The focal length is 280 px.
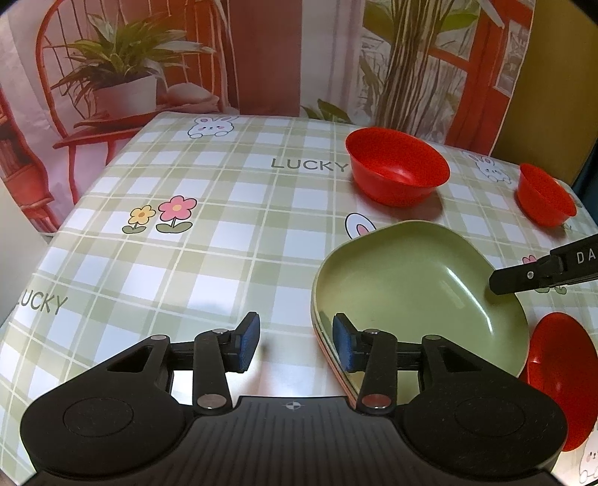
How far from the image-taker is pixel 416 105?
40.9 centimetres

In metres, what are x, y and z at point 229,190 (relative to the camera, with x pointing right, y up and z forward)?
(-0.068, 0.064, 0.284)

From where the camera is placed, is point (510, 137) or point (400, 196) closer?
point (400, 196)

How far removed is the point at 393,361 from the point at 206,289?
163 mm

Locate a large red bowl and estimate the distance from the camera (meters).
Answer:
(396, 170), 0.313 meters

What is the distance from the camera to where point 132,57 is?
1.091 ft

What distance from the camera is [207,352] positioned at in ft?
0.274

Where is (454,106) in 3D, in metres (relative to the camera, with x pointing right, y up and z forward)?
(0.282, 0.256, 0.384)

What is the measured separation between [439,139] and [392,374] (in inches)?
20.21

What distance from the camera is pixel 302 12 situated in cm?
29.9

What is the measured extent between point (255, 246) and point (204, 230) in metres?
0.052

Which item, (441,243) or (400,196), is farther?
(400,196)

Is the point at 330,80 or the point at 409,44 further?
the point at 330,80

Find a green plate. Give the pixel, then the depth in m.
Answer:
[407, 284], 0.184 m

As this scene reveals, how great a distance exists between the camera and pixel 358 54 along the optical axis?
350mm

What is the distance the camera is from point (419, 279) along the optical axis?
0.608ft

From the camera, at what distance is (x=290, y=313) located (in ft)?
0.652

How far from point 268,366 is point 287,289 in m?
0.063

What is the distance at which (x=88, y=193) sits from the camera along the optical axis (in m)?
0.278
